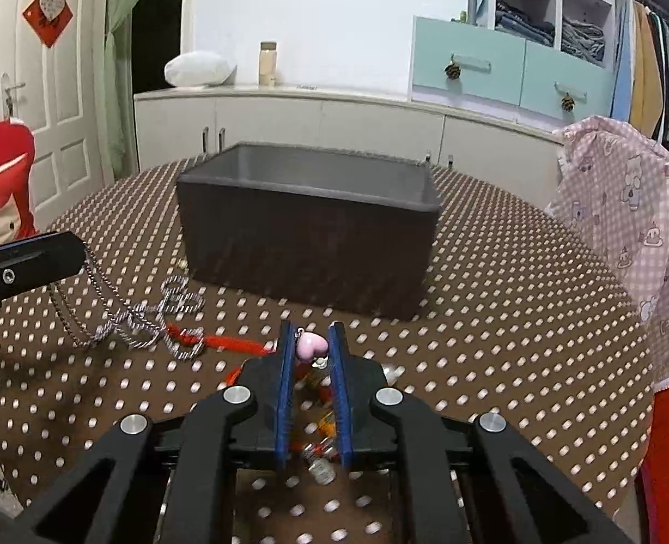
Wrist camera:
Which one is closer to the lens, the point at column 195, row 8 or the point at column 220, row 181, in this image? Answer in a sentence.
In this photo, of the point at column 195, row 8 and the point at column 220, row 181, the one closer to the camera is the point at column 220, row 181.
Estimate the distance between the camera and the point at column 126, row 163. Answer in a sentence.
The z-distance from the camera to the point at column 126, row 163 is 2078mm.
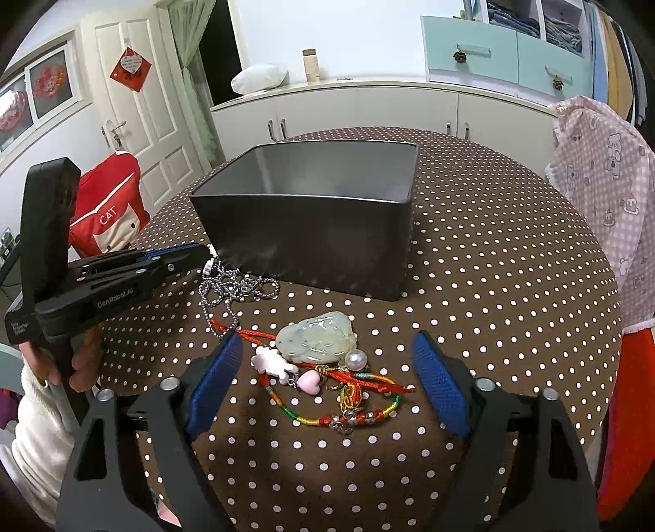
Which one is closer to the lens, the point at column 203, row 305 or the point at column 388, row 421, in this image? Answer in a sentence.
In this photo, of the point at column 203, row 305 and the point at column 388, row 421, the one closer to the camera is the point at column 388, row 421.
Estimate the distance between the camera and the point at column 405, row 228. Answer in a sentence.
The z-distance from the camera to the point at column 405, row 228 is 115mm.
